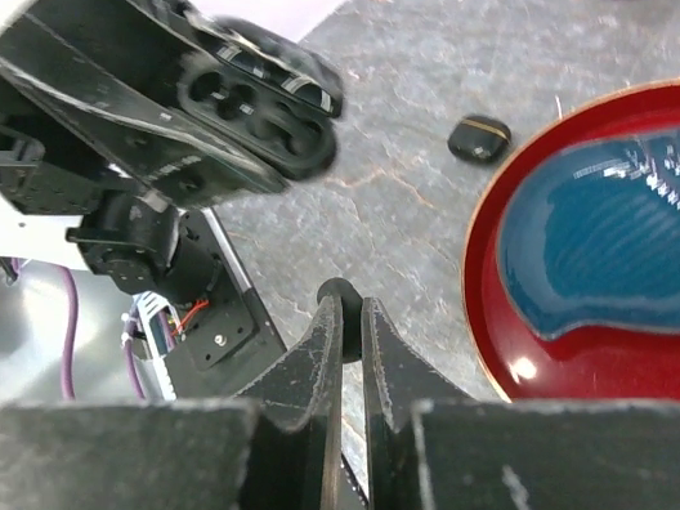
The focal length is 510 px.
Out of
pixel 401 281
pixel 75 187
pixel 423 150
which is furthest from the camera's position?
pixel 423 150

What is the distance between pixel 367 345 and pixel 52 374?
596mm

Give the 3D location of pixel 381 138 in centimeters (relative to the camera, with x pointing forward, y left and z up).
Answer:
(51.8, -4.4, 12.1)

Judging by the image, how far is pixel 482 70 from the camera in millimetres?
497

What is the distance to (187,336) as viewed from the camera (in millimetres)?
507

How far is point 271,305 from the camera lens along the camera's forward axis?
48.7 cm

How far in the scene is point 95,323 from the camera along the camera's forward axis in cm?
59.0

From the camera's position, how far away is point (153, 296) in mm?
567

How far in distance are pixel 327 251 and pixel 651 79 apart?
1.051 feet

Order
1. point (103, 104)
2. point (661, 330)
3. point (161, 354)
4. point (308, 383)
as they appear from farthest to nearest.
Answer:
point (161, 354)
point (661, 330)
point (103, 104)
point (308, 383)

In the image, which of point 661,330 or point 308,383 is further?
point 661,330

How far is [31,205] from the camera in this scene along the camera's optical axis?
34.4 cm

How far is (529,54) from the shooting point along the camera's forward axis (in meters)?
0.48

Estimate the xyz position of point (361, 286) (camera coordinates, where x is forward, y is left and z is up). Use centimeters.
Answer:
(45.1, -1.9, -2.8)

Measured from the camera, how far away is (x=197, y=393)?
1.556 ft

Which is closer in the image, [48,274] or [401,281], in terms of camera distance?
[401,281]

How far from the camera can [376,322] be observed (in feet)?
0.39

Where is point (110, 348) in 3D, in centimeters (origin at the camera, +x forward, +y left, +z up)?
(56.1, 25.0, -10.2)

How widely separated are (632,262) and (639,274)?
0.01 m

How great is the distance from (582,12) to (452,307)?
32.2 cm

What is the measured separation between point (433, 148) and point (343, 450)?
0.926 feet

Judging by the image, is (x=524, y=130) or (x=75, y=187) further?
(x=524, y=130)

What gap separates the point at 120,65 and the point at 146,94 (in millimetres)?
15
